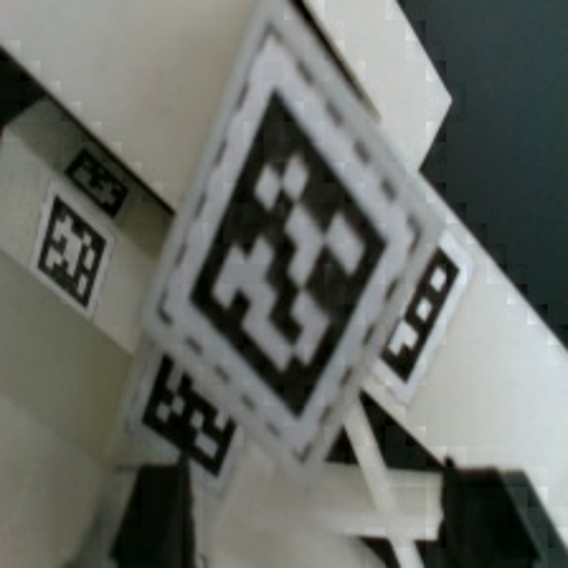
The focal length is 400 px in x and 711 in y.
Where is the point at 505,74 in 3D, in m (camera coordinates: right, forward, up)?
(0.101, 0.186, 0.053)

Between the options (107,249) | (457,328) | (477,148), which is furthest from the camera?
(477,148)

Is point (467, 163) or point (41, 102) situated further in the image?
point (467, 163)

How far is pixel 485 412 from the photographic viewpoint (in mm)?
153

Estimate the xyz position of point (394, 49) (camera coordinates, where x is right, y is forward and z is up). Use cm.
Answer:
(4.0, 15.0, 4.8)

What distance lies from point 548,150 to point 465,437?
0.102 m

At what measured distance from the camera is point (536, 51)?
185mm

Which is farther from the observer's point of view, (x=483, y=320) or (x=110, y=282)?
(x=110, y=282)

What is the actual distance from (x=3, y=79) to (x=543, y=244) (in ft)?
0.842

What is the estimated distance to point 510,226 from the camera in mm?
203

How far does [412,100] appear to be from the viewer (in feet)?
0.508

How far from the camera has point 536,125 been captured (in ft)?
0.632

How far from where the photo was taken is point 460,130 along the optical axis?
0.190 m

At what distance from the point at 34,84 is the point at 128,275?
0.199 ft

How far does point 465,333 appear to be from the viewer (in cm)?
14.5

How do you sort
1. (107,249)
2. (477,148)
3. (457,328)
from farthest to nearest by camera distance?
(477,148) > (107,249) > (457,328)

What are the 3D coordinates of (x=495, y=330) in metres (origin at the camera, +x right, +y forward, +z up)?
(0.075, 0.146, -0.010)

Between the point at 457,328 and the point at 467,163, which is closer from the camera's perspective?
the point at 457,328

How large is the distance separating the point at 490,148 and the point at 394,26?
7.5cm

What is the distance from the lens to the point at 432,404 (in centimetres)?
15.0

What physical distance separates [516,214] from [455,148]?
40 millimetres

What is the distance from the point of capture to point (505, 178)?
0.647 ft

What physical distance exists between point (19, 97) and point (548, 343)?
22.0 centimetres
